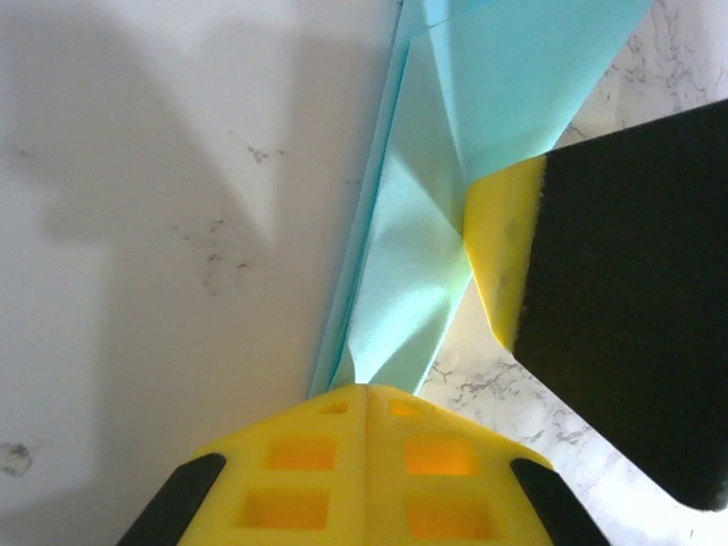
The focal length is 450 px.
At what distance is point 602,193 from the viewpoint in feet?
0.209

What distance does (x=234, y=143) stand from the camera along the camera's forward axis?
73 mm

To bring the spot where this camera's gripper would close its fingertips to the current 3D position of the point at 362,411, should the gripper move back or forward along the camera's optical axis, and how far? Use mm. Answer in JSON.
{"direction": "back", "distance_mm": 18}

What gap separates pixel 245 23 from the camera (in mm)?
73

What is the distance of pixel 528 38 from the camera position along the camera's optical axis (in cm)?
10.5

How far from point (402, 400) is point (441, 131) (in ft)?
0.191

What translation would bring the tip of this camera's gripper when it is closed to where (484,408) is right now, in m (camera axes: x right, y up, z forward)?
(0.033, -0.009, 0.028)

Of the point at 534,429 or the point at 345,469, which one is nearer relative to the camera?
the point at 345,469

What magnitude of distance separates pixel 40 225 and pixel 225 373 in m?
0.035

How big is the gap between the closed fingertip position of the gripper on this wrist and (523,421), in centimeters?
6.6

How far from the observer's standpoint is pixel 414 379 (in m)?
0.103

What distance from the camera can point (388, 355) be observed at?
0.317 feet

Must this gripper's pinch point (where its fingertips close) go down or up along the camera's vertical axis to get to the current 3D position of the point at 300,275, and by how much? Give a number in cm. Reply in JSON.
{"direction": "up", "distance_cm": 2.9}

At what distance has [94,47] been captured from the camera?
0.197 feet

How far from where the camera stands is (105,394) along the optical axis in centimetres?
6.5

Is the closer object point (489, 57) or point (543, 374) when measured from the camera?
point (543, 374)

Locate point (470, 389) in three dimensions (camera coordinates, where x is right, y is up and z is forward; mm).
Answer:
(29, -32, 118)

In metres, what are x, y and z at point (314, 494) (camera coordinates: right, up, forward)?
(-0.006, -0.029, 0.057)

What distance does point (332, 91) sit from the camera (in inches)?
3.30

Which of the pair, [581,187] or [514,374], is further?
[514,374]

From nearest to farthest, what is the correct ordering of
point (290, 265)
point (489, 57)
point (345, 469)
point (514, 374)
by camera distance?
1. point (345, 469)
2. point (290, 265)
3. point (489, 57)
4. point (514, 374)

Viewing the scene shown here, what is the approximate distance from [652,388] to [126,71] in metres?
0.088

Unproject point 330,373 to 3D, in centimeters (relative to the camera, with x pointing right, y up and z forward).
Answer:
(-0.6, -2.1, 8.9)

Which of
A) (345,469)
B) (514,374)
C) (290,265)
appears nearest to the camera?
(345,469)

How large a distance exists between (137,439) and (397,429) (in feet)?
0.133

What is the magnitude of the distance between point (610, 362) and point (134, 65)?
83mm
